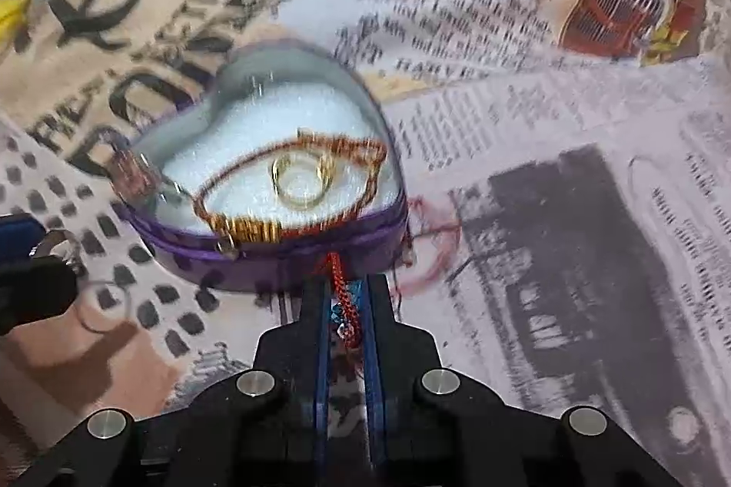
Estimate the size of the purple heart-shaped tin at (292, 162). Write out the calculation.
Real size ≈ 9.3 cm
Endpoints: (121, 201), (394, 140)
Size in the image = √((394 - 121)² + (201 - 140)²) = 280 px
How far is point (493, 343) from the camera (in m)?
0.136
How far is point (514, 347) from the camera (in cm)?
13.4
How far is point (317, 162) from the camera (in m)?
0.167
